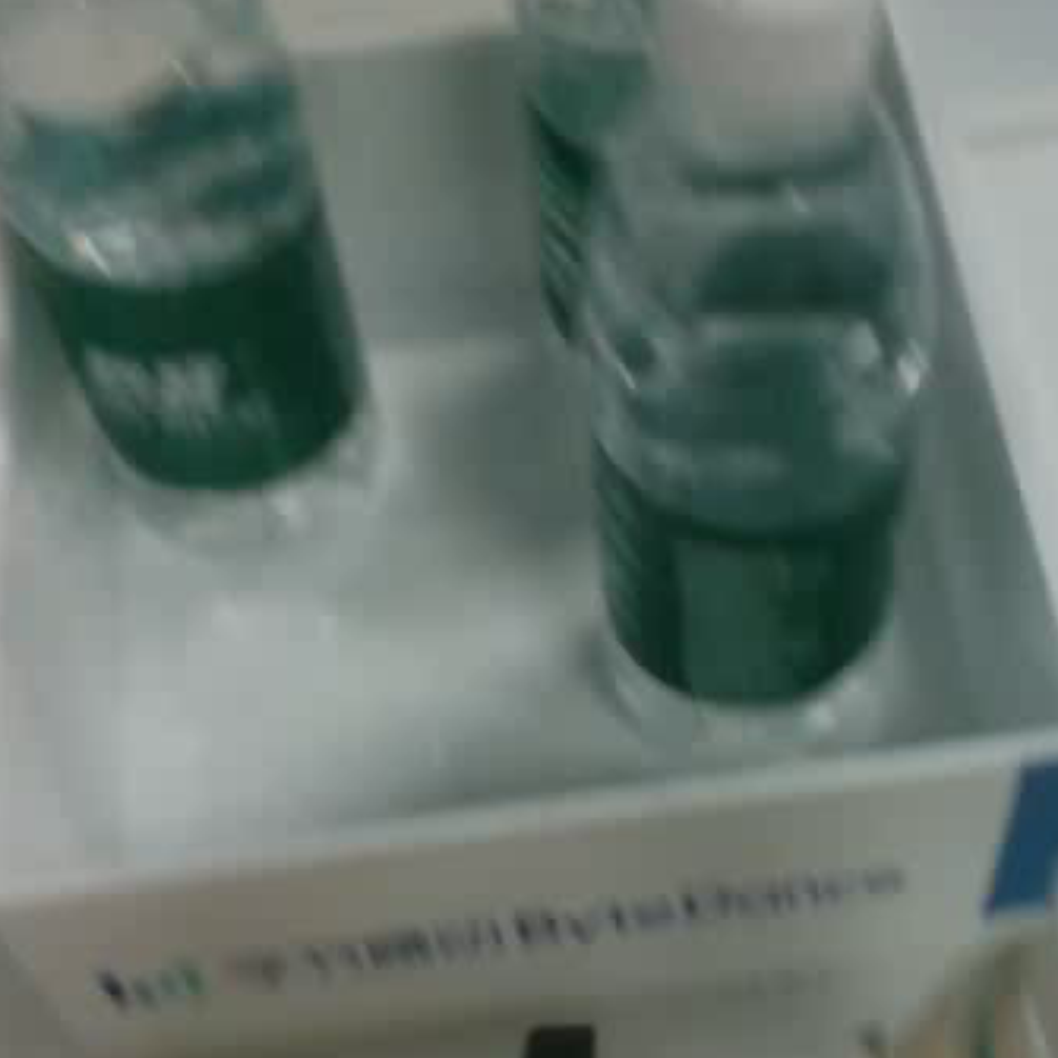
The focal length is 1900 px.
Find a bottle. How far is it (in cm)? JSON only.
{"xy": [759, 254], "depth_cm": 29.1}
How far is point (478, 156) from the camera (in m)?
0.443
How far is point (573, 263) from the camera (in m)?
0.402
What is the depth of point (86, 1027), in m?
0.363
